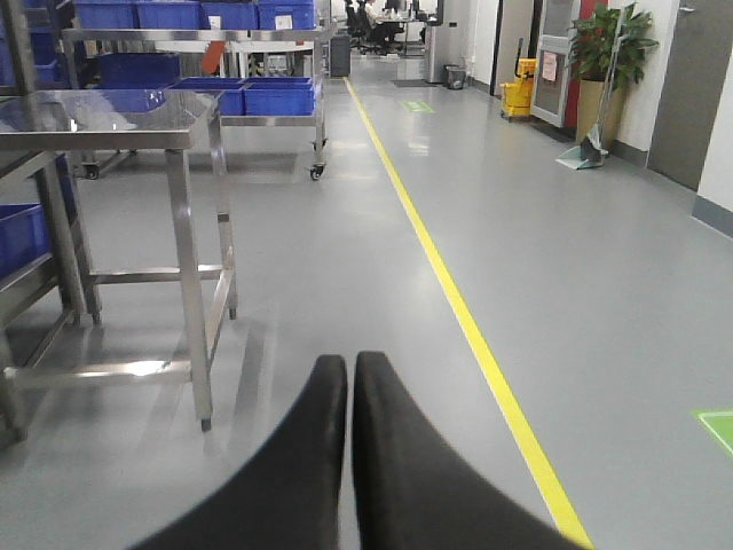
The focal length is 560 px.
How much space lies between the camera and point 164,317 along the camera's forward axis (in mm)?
2016

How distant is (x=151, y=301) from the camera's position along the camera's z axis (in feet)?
6.953

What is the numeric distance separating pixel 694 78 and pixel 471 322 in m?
2.431

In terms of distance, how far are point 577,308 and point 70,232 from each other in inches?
69.76

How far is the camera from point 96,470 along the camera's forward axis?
135.7 cm

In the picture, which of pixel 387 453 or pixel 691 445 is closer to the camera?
pixel 387 453

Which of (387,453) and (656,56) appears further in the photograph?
(656,56)

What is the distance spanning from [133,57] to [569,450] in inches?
135.05

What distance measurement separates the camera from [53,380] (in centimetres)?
139.9

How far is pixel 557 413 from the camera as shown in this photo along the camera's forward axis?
1.561 meters

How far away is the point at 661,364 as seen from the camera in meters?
1.773

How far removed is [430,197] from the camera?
3.267 meters

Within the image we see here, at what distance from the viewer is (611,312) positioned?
2074 millimetres

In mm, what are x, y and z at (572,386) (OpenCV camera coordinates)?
(630, 401, 1667)

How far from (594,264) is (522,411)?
1134mm

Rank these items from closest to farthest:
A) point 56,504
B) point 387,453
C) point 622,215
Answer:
point 387,453 → point 56,504 → point 622,215

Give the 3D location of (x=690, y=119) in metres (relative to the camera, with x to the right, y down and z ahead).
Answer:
(1.981, -0.771, 3.403)

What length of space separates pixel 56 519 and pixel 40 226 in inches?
38.97

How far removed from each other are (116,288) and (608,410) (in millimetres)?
1770

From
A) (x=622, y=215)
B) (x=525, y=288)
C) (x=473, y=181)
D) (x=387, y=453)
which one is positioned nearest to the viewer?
(x=387, y=453)

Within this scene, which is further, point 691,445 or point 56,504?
point 691,445

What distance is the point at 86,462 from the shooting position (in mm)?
1381

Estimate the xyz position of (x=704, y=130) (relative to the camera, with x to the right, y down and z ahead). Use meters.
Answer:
(1.999, -0.686, 3.287)
